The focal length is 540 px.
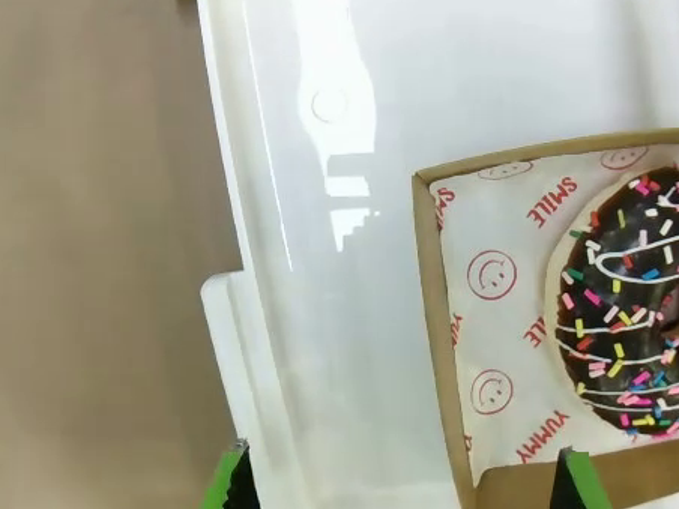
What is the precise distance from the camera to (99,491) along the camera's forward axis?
22.6cm

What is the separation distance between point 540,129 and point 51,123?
0.189m

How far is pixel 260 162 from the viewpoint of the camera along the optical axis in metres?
0.185

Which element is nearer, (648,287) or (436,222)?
(648,287)

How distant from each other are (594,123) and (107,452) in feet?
0.804

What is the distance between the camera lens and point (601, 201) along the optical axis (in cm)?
15.9

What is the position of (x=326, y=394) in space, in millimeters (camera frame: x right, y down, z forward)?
(-5, 52, 199)

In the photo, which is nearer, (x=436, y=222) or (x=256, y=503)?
(x=256, y=503)

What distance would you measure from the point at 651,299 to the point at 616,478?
0.281 feet

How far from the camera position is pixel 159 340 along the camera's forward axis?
0.690 feet

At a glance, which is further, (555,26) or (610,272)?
(555,26)

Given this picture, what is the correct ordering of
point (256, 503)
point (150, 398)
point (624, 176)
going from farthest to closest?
point (150, 398) > point (624, 176) > point (256, 503)

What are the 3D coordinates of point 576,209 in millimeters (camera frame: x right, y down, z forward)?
(81, -17, 176)

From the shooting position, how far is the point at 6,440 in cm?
22.6

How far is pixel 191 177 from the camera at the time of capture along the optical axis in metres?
0.198

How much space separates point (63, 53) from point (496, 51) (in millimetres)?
167

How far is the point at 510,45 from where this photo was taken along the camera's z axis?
0.575ft

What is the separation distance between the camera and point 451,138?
182 mm

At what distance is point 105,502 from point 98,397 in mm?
58

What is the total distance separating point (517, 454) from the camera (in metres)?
0.196

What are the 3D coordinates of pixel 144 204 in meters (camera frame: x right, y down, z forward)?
(-0.075, -0.020, 0.201)

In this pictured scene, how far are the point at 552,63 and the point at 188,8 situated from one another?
0.135 metres

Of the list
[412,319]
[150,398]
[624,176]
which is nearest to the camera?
[624,176]
